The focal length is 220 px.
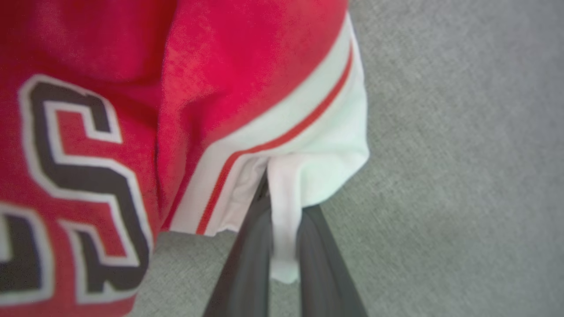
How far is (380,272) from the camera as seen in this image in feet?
0.36

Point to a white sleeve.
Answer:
(317, 163)

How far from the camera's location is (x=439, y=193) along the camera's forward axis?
106 millimetres

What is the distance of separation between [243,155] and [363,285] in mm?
93

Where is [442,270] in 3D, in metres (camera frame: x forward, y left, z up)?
(0.112, -0.089, -0.063)

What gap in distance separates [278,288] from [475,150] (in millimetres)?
122

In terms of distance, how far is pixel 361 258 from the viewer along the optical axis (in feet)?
0.35

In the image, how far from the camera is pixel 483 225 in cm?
11.1

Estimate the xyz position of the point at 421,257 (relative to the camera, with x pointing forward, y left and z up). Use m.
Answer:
(0.110, -0.075, -0.054)

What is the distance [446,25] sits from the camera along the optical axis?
0.10 metres

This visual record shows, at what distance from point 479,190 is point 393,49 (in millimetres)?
86

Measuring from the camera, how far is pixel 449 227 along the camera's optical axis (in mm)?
109

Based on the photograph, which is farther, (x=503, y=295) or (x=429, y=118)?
(x=503, y=295)

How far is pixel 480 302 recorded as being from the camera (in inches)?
4.69

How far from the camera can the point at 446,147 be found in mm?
103

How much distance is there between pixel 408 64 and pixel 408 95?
0.046 ft
